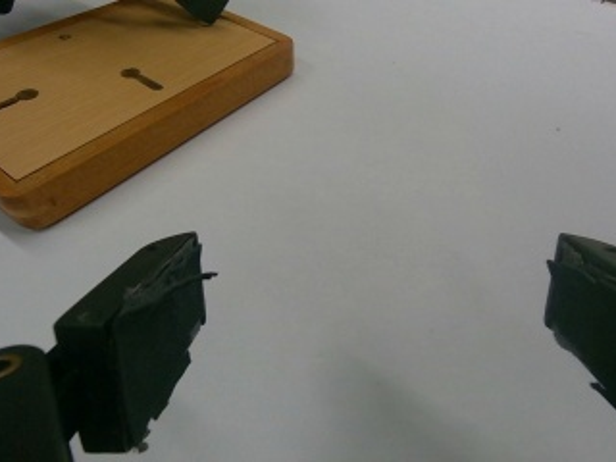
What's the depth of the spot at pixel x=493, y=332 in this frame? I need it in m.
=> 0.152 m
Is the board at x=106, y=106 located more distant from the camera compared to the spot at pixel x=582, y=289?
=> Yes
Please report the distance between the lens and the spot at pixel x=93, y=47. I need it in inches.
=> 9.4 in
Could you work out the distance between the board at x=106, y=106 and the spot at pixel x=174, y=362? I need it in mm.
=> 165 mm
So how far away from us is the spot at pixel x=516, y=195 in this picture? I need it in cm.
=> 19.8 cm
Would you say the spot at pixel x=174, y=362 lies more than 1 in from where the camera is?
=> Yes
